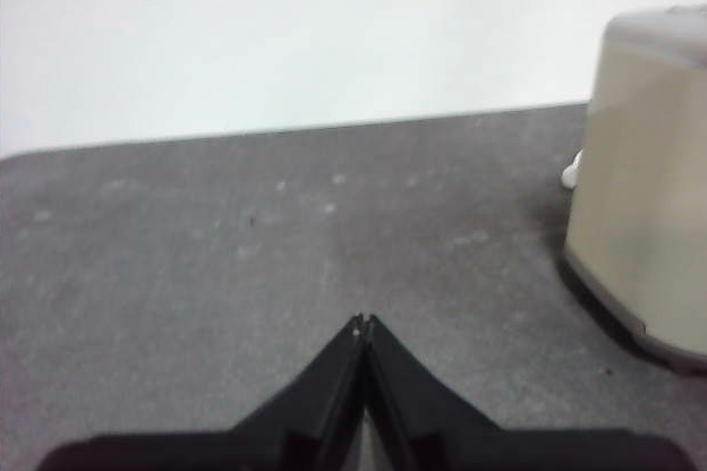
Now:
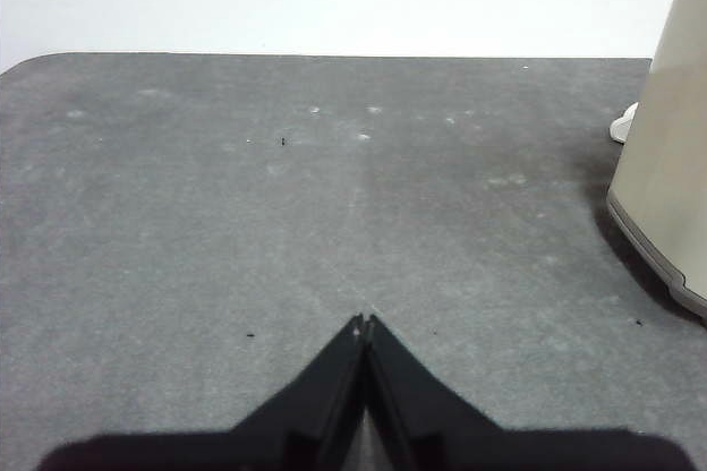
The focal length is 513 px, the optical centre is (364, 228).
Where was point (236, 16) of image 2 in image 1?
[197, 101]
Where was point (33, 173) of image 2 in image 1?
[3, 283]
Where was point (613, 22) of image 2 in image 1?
[554, 71]
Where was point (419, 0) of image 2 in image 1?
[371, 70]
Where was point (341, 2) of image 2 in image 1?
[297, 79]
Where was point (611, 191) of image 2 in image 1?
[567, 240]
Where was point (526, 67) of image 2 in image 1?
[478, 122]
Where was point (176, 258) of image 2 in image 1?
[151, 359]
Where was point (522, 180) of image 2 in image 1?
[485, 237]
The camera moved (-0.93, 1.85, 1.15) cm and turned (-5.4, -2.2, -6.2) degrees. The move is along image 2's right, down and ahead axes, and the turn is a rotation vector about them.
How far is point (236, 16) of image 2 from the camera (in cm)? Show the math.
Match in image 1: (197, 101)
Lens distortion: small
Without the rotation = (197, 101) rotated by (5.4, 2.2, 6.2) degrees = (231, 33)
Parallax in y = 33 - 16 = 17 px
Pixels from centre = 33 - 228 = -195 px
Depth = (focal length × move down - pixels from centre × move ahead) / parallax = (513 × 1.85 - (-195) × 1.15) / 17 = (949.05 - (-224.25)) / 17 = 1173.3 / 17 = 69.0 cm
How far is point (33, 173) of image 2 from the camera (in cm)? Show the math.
Match in image 1: (3, 283)
Lens distortion: small
Without the rotation = (3, 283) rotated by (5.4, 2.2, 6.2) degrees = (31, 197)
Parallax in y = 197 - 173 = 24 px
Pixels from centre = 197 - 228 = -31 px
Depth = (focal length × move down - pixels from centre × move ahead) / parallax = (513 × 1.85 - (-31) × 1.15) / 24 = (949.05 - (-35.65)) / 24 = 984.7 / 24 = 41.0 cm
